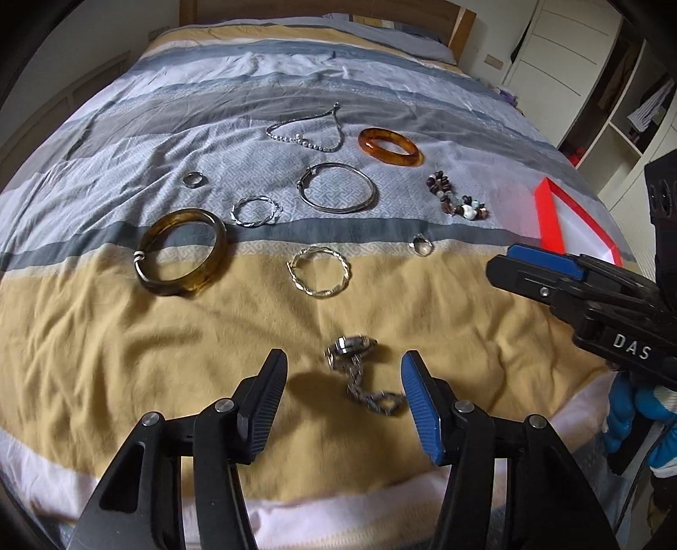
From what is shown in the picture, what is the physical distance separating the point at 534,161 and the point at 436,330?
1.685ft

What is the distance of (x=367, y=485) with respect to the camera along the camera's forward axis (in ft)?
0.349

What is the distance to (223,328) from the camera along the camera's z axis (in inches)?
5.44

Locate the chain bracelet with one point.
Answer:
(360, 372)

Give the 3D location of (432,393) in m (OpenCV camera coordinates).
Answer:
(0.031, 0.036, 0.081)

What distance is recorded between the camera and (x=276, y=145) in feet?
0.787

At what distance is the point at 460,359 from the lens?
149 millimetres

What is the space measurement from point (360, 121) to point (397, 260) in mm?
236

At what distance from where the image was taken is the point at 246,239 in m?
0.178

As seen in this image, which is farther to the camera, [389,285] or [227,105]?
[227,105]

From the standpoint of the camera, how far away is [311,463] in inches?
4.23

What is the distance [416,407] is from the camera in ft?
0.284

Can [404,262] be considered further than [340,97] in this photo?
No

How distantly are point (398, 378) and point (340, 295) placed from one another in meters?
0.064

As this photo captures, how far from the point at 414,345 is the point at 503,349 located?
0.268ft

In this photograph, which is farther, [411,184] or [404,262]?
[411,184]

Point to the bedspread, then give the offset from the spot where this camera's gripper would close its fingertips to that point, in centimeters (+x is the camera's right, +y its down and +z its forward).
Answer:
(127, 339), offset (-13.2, -0.4, -1.4)

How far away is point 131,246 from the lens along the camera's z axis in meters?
0.151

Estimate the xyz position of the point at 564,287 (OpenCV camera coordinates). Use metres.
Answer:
(0.110, 0.000, 0.096)
